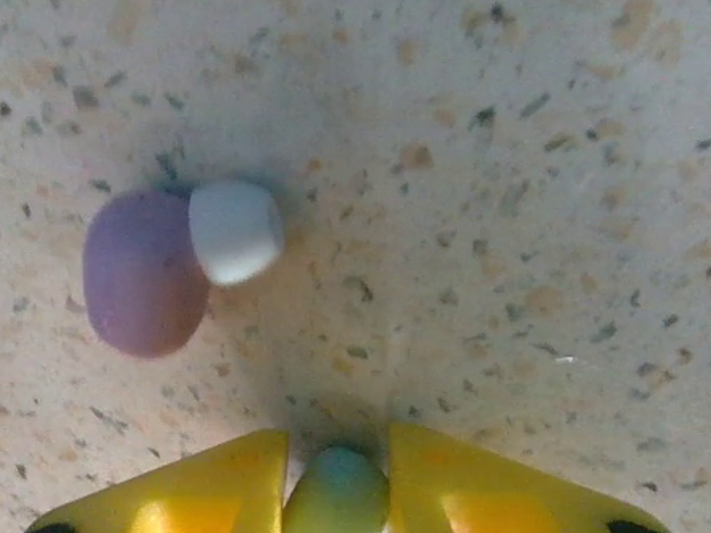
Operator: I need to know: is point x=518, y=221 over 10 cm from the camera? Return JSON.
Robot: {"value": false}
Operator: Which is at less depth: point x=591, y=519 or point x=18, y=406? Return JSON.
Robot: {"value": "point x=591, y=519"}
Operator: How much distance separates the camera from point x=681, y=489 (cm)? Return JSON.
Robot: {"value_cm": 9}
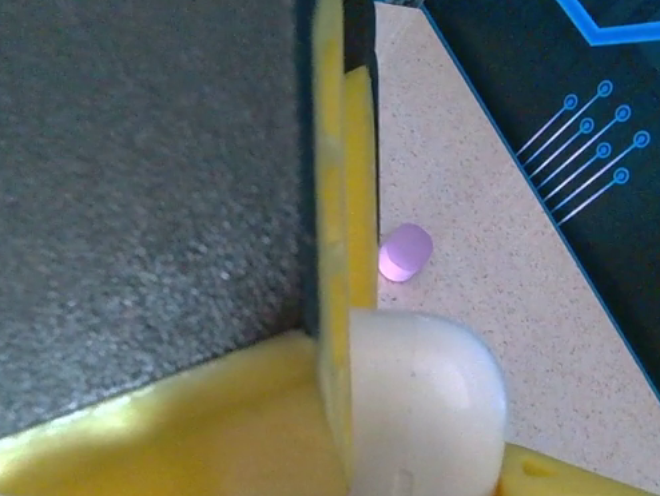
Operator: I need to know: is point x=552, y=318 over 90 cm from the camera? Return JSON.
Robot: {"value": false}
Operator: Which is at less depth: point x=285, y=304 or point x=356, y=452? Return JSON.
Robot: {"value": "point x=285, y=304"}
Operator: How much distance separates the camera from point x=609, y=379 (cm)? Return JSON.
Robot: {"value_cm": 52}
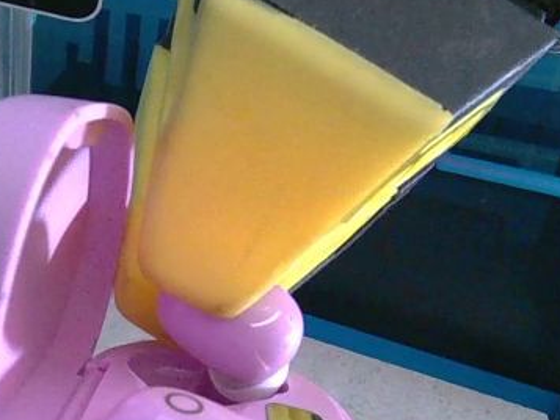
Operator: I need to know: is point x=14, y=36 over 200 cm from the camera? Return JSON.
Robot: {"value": false}
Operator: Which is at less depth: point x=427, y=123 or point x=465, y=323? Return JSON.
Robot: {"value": "point x=427, y=123"}
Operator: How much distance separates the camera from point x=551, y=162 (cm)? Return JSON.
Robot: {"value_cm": 63}
